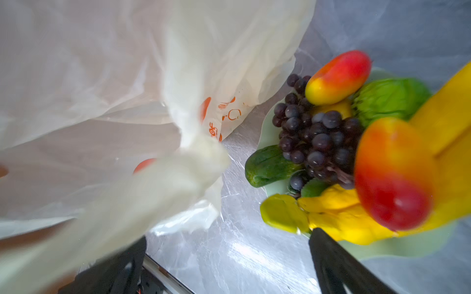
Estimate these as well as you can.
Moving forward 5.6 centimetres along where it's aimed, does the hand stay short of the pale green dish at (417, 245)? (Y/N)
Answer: N
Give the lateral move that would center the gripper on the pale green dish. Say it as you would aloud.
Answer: Right nineteen centimetres
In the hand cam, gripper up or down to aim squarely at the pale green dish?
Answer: Down
